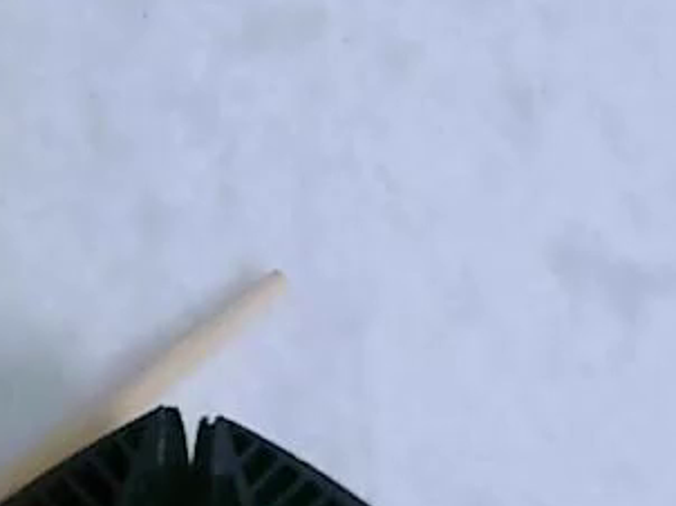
The surface at (408,115) closer than the single stray chopstick located at (177,363)?
No
What depth does the camera see the surface at (603,437) at? Answer in inches. Use a full sentence.
The camera's distance to the surface at (603,437) comes out to 6.6in.
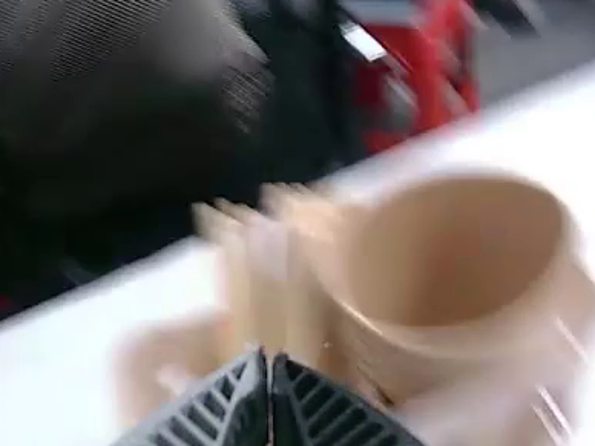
The surface at (318,409) closer than the surface at (562,187)?
Yes
What depth does the camera see the surface at (591,445) at? Answer in inches. Use a full sentence.
The camera's distance to the surface at (591,445) comes out to 12.3in.
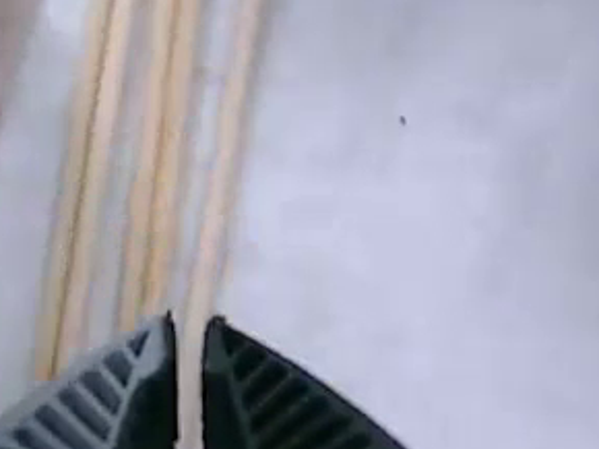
What depth does the camera see the surface at (467,375) at? Answer in inches. Use a full sentence.
The camera's distance to the surface at (467,375) comes out to 8.2in.
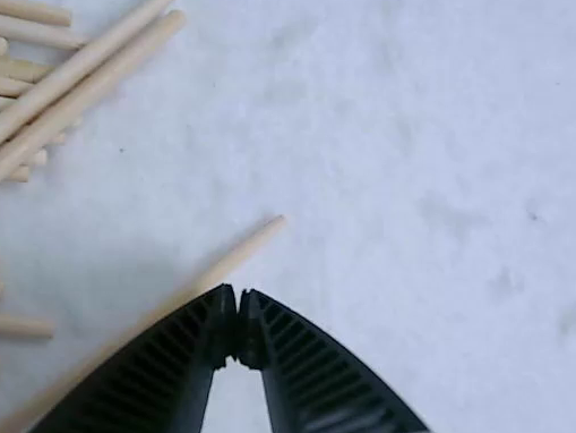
What depth does the camera see the surface at (271,310) at? Answer in inches. Use a full sentence.
The camera's distance to the surface at (271,310) comes out to 4.7in.
